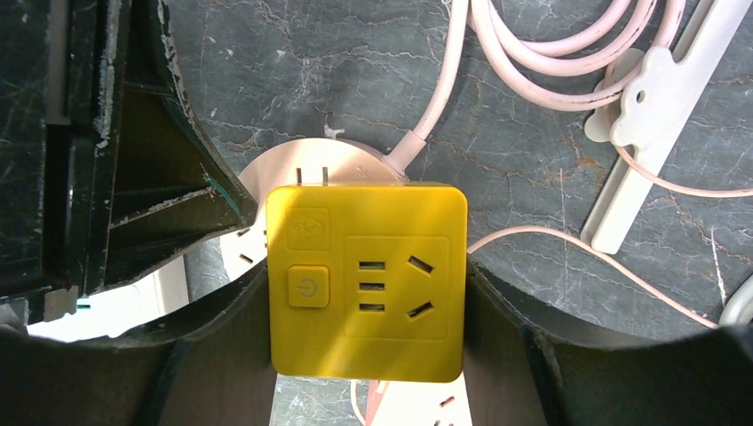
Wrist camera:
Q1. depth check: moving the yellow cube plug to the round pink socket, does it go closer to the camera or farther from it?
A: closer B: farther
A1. B

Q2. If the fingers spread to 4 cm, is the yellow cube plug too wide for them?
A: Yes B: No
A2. A

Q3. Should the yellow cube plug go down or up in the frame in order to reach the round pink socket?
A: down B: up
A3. B

